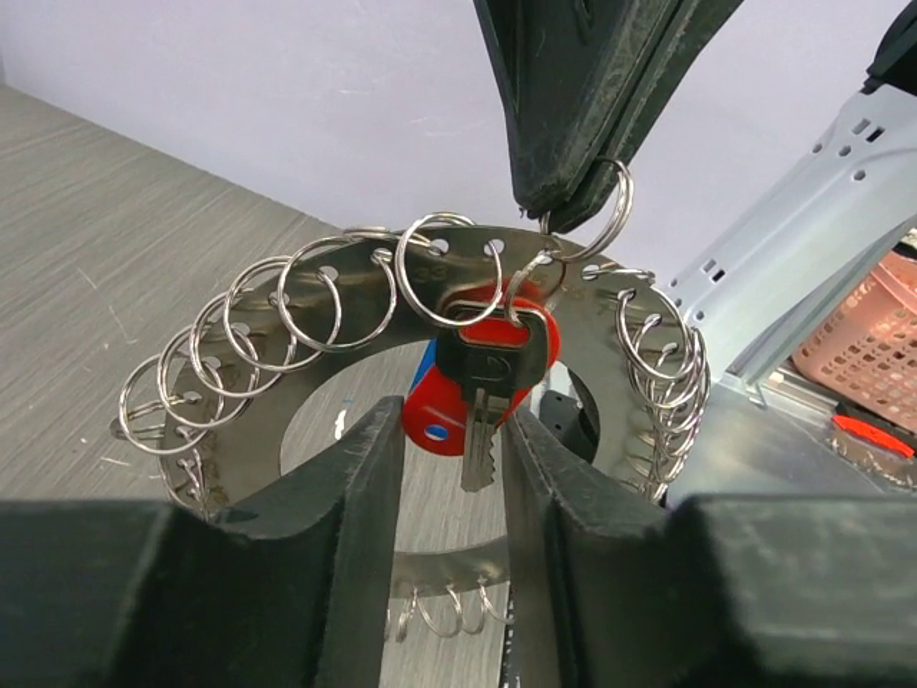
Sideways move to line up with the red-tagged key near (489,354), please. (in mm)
Should be 9mm to the right.
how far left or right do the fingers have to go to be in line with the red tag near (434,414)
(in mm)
Approximately 3mm to the left.
